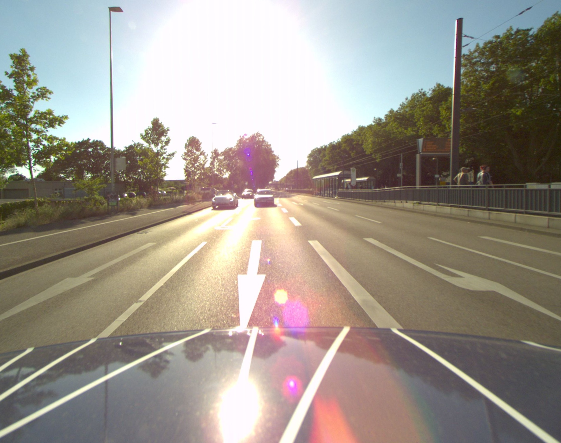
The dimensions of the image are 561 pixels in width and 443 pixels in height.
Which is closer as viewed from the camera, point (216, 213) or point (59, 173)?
point (216, 213)

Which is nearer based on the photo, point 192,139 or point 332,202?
point 332,202

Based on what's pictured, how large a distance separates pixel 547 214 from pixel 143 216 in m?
16.4

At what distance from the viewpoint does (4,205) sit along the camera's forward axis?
19.1 metres

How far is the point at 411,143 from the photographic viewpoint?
51115 mm

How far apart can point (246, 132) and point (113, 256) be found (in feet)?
242

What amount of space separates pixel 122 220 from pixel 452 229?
14189 millimetres

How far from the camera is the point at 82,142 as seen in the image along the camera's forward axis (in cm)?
6816

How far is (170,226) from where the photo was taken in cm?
1202

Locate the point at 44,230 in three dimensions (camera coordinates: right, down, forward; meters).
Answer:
(-8.87, 0.35, 9.38)

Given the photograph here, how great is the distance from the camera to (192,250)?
23.6 feet

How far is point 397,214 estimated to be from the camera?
600 inches

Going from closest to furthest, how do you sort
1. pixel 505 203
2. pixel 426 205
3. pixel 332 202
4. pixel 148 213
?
pixel 505 203 → pixel 426 205 → pixel 148 213 → pixel 332 202

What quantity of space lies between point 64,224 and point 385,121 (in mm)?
74556

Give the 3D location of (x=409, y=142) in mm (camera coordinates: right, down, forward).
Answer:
(22548, -14271, 48877)

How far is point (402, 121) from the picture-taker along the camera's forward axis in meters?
54.2

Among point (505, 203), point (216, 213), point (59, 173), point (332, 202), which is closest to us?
point (505, 203)

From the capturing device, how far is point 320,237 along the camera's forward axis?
29.2ft

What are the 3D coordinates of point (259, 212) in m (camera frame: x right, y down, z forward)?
(-1.55, -0.69, 18.34)

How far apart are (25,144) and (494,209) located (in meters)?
18.7

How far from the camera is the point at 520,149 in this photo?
44.0 metres

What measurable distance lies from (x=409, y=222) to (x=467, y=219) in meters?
2.03

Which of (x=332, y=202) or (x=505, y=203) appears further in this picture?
(x=332, y=202)
